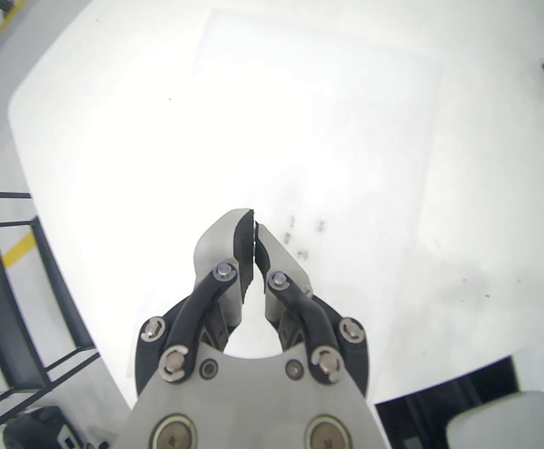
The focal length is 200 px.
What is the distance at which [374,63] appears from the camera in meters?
0.171

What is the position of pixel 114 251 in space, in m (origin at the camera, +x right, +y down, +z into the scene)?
(-0.184, 0.032, 0.257)

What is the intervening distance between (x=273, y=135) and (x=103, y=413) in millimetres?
1902

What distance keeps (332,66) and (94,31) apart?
0.305 meters

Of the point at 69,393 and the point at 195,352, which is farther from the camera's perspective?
the point at 69,393

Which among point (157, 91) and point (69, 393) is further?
point (69, 393)

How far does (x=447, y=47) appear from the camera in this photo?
0.510ft

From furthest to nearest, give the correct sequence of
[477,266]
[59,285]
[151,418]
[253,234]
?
[59,285]
[477,266]
[253,234]
[151,418]

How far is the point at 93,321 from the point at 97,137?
9.94 inches

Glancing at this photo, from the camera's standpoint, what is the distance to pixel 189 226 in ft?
0.746

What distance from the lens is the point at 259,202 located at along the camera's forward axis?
0.206 metres

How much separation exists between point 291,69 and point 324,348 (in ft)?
0.743

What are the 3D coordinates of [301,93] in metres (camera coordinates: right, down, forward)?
(0.041, -0.126, 0.188)

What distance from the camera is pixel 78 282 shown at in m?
0.279

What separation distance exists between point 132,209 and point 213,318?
0.220 meters

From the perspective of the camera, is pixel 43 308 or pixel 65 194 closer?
pixel 65 194

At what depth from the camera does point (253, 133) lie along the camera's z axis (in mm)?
202

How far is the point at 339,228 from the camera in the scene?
190mm

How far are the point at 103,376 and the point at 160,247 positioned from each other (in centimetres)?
147.8

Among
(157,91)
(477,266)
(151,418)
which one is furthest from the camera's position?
(157,91)

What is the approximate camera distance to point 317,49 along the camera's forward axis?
0.181 meters

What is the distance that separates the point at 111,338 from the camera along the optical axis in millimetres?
272

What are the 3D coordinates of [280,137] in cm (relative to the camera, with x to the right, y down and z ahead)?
(2.2, -8.7, 19.6)
